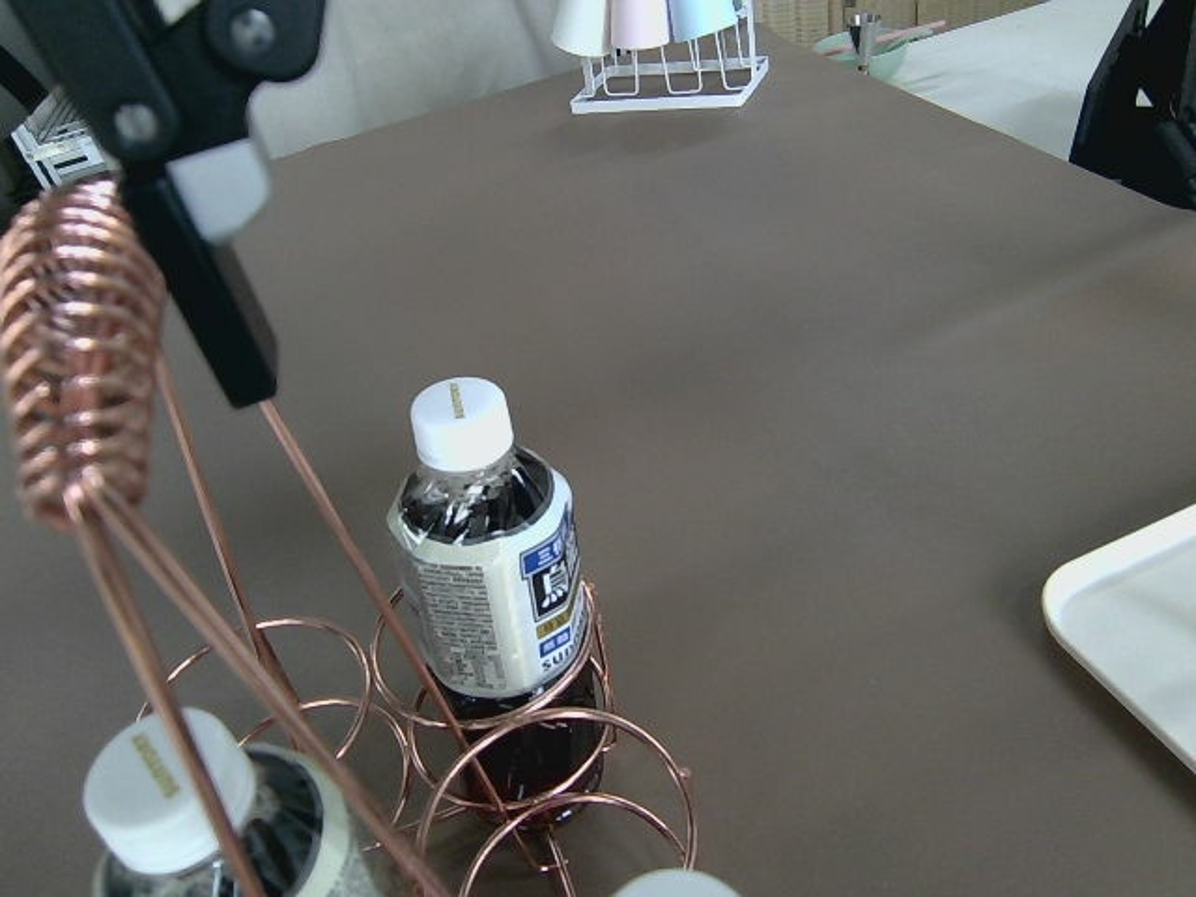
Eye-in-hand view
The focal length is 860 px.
If you stood behind the lens, would the coil be on your right compared to the bottle cap @ (462, 430)?
1. yes
2. no
2. no
Suppose the image is mirrored top-to-bottom; is the coil then positioned higher in it than the bottle cap @ (462, 430)?
1. yes
2. no
2. no
After a quarter turn to the left, which edge would the coil be closer to, the bottom or top?
1. top
2. bottom
2. bottom
